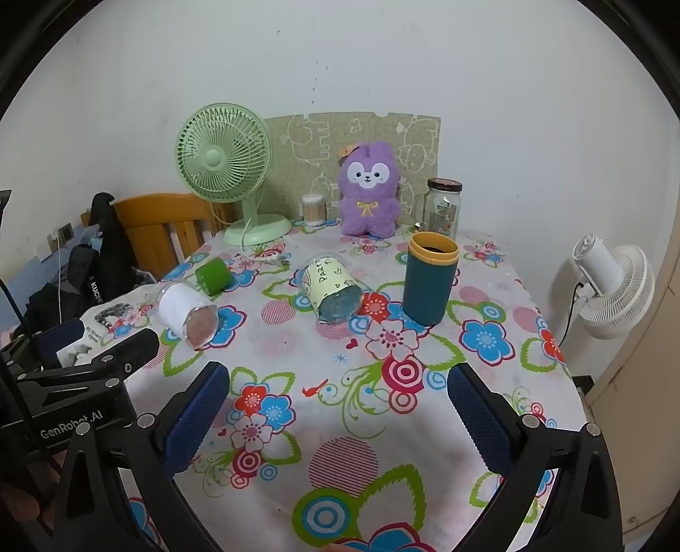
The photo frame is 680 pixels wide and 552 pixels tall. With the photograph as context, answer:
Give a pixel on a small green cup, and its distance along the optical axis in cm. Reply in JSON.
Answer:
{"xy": [213, 277], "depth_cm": 39.5}

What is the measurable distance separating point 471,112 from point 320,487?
2.402 feet

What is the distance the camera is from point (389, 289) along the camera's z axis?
40.8 centimetres

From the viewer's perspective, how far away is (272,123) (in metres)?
0.562

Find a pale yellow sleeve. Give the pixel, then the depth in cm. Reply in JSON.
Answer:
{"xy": [332, 288], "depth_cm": 31.4}

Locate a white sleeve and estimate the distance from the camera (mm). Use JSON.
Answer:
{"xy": [186, 314], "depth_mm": 277}

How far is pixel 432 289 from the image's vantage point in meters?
0.300

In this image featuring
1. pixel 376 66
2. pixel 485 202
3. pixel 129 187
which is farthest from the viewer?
pixel 129 187

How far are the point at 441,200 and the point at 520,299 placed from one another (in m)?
0.242

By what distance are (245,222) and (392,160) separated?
40.3cm

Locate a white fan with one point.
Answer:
(612,283)

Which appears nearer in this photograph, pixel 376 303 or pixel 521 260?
pixel 376 303

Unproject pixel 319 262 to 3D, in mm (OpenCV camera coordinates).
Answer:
(-25, -36, 346)

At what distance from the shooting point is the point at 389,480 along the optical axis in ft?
0.572

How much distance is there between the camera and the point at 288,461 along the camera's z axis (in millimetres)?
192

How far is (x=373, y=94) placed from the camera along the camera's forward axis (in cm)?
48.5

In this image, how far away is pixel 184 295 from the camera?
0.296 metres

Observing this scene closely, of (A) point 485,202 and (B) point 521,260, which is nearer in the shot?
(A) point 485,202

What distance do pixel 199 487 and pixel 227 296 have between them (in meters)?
0.303

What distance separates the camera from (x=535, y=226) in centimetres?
56.7

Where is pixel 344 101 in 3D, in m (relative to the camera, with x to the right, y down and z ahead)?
(0.015, -0.450, 0.507)
